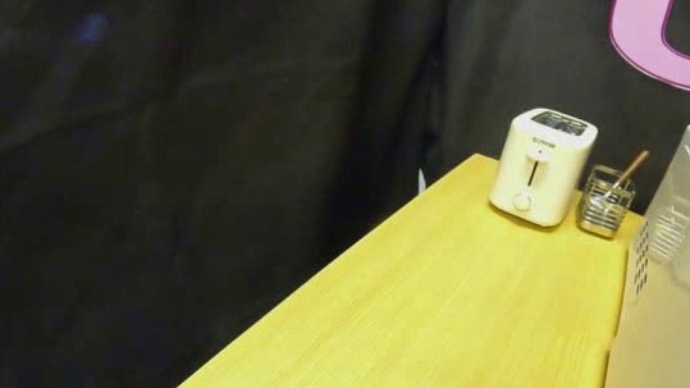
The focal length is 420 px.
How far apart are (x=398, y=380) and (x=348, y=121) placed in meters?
0.460

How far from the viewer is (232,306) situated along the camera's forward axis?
0.562m

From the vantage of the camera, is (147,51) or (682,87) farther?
(682,87)

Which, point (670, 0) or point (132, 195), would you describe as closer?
point (132, 195)

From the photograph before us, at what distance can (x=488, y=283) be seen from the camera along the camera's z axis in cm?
43.5

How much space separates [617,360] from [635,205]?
0.514 meters

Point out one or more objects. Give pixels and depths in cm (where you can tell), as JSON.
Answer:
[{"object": "wire holder", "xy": [604, 202]}, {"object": "white toaster", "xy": [543, 167], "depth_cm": 53.5}, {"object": "table", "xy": [433, 345], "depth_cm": 34.3}]

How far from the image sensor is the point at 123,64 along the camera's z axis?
1.192 ft

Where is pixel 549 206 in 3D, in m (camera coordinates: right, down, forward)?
(0.296, 0.013, 0.544)

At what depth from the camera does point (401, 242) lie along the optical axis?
1.632 feet

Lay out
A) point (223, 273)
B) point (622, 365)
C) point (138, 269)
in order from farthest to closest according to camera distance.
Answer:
point (223, 273)
point (138, 269)
point (622, 365)

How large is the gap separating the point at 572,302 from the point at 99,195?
556mm

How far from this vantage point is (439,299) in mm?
405

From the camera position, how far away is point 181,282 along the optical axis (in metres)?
0.489

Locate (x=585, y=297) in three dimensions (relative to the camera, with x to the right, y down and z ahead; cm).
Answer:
(29.2, 13.7, 42.0)

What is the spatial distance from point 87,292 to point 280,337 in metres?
0.248

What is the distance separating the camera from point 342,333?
34.8cm

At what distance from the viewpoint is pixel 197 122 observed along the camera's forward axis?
456 mm
